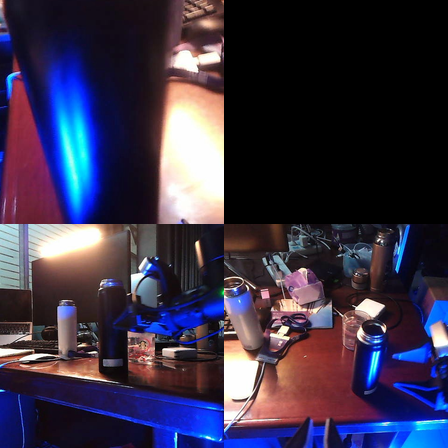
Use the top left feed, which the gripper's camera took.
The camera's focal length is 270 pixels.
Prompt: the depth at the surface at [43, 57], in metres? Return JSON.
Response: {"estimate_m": 0.097}

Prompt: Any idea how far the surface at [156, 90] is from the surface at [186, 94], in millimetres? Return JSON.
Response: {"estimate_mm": 260}

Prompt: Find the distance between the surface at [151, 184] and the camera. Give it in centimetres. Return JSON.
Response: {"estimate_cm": 14.5}

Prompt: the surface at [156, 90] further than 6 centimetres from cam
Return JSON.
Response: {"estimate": true}

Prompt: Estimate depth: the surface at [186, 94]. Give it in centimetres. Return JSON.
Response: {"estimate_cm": 35.9}

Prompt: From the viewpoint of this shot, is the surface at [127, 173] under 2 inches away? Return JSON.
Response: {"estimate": false}

